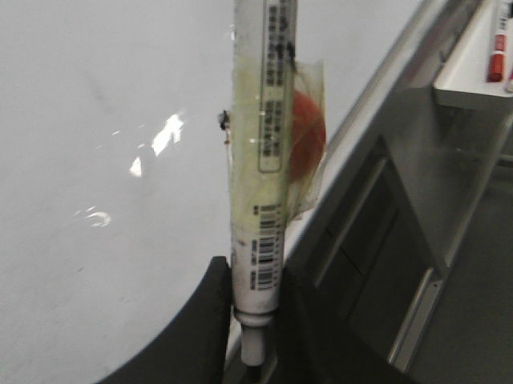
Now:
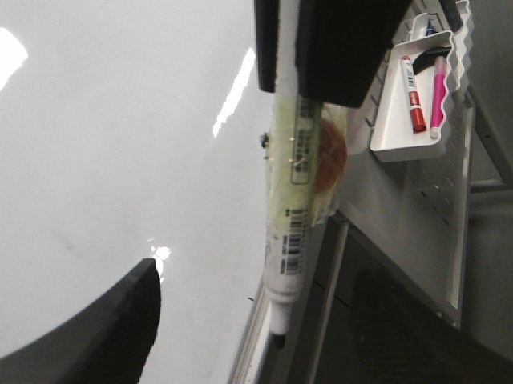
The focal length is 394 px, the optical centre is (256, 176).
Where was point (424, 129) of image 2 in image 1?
[500, 79]
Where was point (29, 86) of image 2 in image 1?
out of view
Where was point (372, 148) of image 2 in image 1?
[435, 85]
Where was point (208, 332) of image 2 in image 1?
hidden
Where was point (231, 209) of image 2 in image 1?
hidden
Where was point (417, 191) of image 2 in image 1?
[455, 146]
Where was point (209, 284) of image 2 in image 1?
hidden
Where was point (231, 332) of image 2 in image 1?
hidden
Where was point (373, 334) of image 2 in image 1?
on the gripper
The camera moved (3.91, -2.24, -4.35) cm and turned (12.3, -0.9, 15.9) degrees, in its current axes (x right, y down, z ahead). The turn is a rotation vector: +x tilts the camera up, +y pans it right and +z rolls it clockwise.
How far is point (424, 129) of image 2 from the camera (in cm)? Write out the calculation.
Match in image 1: (500, 79)
Lens distortion: small
Corrected for the turn = (500, 79) rotated by (-12.3, 0.9, -15.9) degrees = (474, 103)
Disparity in x = 474 − 424 = 50 px
Pixels from centre = 474 − 256 = 218 px
Depth = (focal length × move right − pixels from centre × move ahead) ÷ disparity = (394 × 3.91 − 218 × (-4.35)) ÷ 50 = (1540.54 − (-948.3)) ÷ 50 = 2488.84 ÷ 50 = 49.8 cm
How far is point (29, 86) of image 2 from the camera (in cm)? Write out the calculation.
Match in image 1: out of view, so can't triangulate
Estimated depth ≈ 31.1 cm
